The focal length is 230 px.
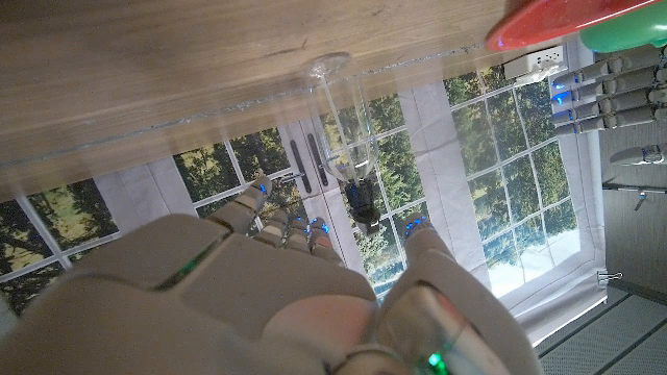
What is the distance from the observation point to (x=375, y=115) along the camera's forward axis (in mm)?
606

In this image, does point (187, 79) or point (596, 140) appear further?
point (596, 140)

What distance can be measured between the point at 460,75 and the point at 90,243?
963mm

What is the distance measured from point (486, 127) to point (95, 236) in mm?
1012

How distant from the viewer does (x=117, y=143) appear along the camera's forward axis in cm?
28.5

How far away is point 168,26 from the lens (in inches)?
4.68

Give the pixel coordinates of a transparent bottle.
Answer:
[347,146]

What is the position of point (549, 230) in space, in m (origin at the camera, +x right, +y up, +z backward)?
(0.720, -0.109, -0.792)

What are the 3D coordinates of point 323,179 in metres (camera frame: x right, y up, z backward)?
(-0.035, 0.038, -0.587)

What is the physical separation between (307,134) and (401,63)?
29.0cm

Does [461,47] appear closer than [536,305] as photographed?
Yes

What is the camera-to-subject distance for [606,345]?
1.46 m

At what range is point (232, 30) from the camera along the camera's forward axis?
0.14 metres

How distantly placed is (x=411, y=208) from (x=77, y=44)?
64.8 cm

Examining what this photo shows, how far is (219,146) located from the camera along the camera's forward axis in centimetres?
52.1

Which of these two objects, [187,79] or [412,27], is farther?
[412,27]

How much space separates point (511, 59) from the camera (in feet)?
2.17

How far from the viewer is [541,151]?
2.489 ft
